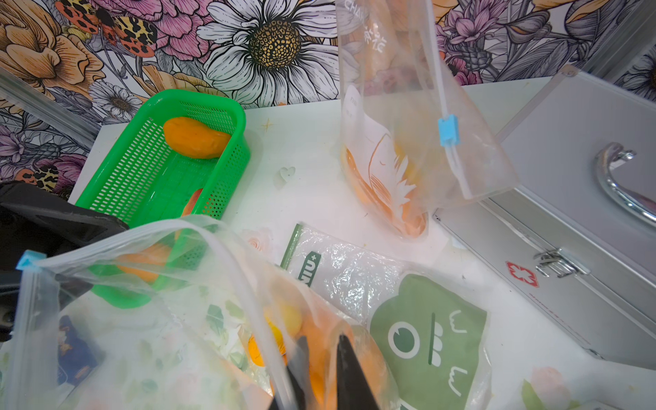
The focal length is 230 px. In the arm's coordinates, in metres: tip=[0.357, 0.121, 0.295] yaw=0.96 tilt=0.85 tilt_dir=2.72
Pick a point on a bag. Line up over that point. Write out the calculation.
Bag: at (393, 121)
Where the gripper would land: (361, 319)
Offset right in the picture ≈ 0.052 m
Offset up in the picture ≈ 0.175 m
Picture right, in the arm's axes = (cos(yaw), sin(yaw)) = (cos(0.96), sin(0.96)) = (0.574, 0.819)
Picture up, in the arm's axes = (-sin(yaw), cos(yaw)) = (-0.819, 0.574)
Move = offset right × picture right + offset up × picture up = 0.052 × (0.574, 0.819) + 0.175 × (-0.819, 0.574) = (-0.113, 0.143) m
Target = tip + move = (0.357, 0.121) + (-0.113, 0.143) = (0.244, 0.264) m
Length of the move = √((-0.113)² + 0.143²) = 0.182 m
Already lined up (within 0.02 m)? 0.182 ≥ 0.02, so no
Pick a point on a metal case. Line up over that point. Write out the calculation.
Metal case: at (563, 235)
Where the gripper would land: (361, 319)
Offset right in the picture ≈ 0.198 m
Offset up in the picture ≈ 0.074 m
Picture right, in the arm's axes = (cos(yaw), sin(yaw)) = (cos(0.96), sin(0.96)) = (0.574, 0.819)
Picture up, in the arm's axes = (-sin(yaw), cos(yaw)) = (-0.819, 0.574)
Move = offset right × picture right + offset up × picture up = 0.198 × (0.574, 0.819) + 0.074 × (-0.819, 0.574) = (0.053, 0.205) m
Target = tip + move = (0.357, 0.121) + (0.053, 0.205) = (0.410, 0.326) m
Length of the move = √(0.053² + 0.205²) = 0.212 m
Already lined up (within 0.02 m)? 0.212 ≥ 0.02, so no
